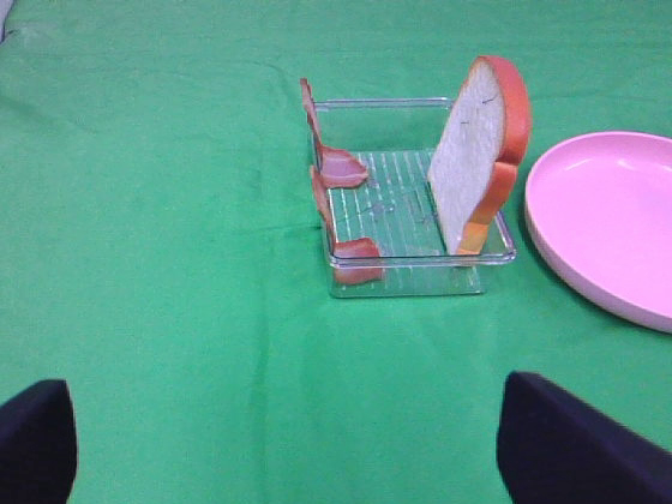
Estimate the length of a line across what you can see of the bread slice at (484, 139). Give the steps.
Physical size: about 13.9 cm
Endpoints: (445, 242), (514, 64)
Size in pixels = sqrt((514 - 445)^2 + (242 - 64)^2) = 191 px
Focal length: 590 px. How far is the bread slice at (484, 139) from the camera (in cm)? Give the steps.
Distance from the camera = focal length * physical size / size in pixels = 590 * 13.9 / 191 = 42.9 cm
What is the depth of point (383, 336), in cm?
42.3
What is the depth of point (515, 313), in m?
0.439
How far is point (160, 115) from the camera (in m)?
0.587
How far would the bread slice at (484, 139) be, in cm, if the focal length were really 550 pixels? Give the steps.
Distance from the camera = focal length * physical size / size in pixels = 550 * 13.9 / 191 = 40.0 cm
